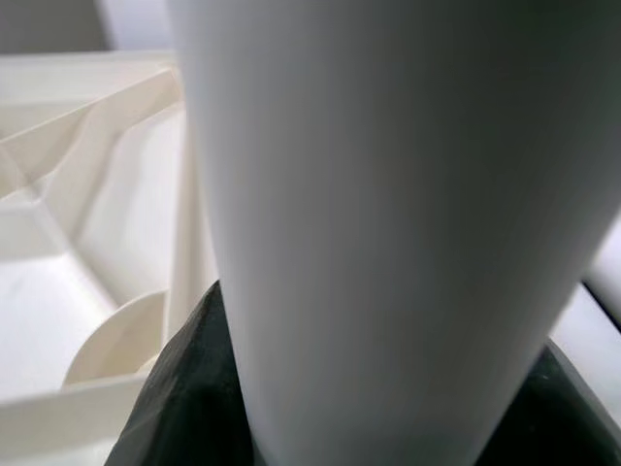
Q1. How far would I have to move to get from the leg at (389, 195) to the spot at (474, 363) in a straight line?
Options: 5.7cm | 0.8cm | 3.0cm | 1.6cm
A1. 3.0cm

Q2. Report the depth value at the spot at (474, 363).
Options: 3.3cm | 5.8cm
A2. 5.8cm

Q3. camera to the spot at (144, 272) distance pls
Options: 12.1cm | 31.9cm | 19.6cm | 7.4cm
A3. 19.6cm

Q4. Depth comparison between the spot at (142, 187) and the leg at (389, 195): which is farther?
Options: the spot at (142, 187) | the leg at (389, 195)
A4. the spot at (142, 187)

